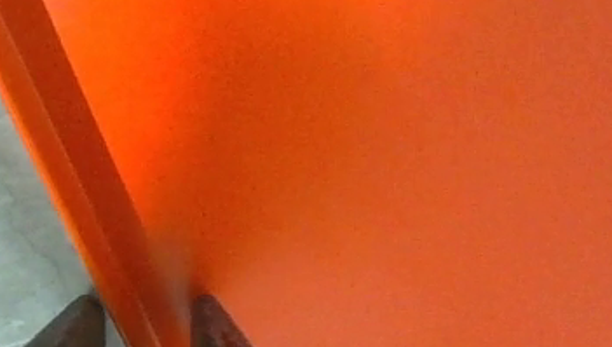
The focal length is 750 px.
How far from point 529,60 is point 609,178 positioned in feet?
0.108

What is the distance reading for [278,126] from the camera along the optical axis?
136mm

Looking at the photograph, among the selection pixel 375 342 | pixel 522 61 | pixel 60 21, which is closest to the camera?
pixel 60 21

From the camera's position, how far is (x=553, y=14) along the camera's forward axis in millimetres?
139

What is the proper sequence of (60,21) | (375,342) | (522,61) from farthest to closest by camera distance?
1. (375,342)
2. (522,61)
3. (60,21)

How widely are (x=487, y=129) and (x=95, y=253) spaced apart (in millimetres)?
76

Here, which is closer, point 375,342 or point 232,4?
point 232,4

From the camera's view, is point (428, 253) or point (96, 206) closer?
point (96, 206)

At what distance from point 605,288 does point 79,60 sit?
120mm

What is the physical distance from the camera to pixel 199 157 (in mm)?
135

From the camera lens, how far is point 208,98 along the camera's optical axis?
0.130 meters

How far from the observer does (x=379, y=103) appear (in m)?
0.139

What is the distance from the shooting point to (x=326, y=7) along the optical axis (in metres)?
0.129

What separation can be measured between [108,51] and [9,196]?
0.033 m

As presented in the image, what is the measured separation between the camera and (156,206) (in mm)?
137

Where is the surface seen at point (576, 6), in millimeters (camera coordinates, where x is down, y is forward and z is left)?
(-28, 140, -45)

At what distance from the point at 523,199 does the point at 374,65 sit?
44mm

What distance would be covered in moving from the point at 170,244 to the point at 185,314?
0.017 m

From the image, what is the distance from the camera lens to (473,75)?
141 millimetres

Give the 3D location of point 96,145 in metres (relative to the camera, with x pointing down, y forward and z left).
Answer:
(-0.005, 0.128, 0.037)

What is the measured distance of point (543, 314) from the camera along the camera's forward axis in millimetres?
171

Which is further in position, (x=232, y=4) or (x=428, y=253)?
(x=428, y=253)

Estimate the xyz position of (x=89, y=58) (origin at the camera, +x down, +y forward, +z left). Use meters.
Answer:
(-0.019, 0.122, 0.036)
